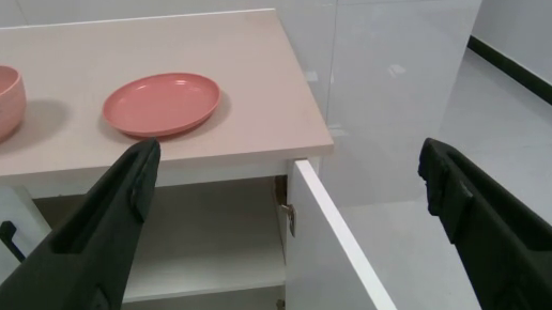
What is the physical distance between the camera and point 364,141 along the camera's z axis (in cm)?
129.2

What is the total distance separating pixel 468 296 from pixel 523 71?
1.438 metres

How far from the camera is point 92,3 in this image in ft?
2.767

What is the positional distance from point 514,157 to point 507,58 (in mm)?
799

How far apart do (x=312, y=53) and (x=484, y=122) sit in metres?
1.119

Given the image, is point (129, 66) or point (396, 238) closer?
point (129, 66)

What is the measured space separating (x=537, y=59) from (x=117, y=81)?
2.061 meters

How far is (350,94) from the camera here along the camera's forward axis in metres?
1.140

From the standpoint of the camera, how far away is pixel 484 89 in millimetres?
1886

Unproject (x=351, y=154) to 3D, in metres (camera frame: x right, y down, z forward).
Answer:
(0.283, 0.000, 1.327)

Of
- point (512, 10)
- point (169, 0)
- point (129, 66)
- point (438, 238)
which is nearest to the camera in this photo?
point (129, 66)

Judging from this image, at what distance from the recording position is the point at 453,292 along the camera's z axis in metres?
1.064

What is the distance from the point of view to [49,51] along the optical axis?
711 mm

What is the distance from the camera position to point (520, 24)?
1881 mm

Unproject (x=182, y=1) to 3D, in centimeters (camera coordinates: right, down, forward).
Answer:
(-23.4, -38.3, 86.9)

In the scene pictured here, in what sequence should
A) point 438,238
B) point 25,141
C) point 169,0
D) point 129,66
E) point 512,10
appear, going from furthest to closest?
point 512,10, point 438,238, point 169,0, point 129,66, point 25,141

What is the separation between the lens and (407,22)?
38.97 inches

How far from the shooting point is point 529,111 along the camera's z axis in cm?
174.1

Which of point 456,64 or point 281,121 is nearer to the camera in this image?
point 281,121

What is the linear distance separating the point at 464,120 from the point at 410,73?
2.544 feet

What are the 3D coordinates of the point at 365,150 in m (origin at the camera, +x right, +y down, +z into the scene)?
(0.333, -0.017, 1.321)

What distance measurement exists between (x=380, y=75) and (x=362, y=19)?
0.204 m

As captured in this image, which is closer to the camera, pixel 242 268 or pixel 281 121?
pixel 281 121
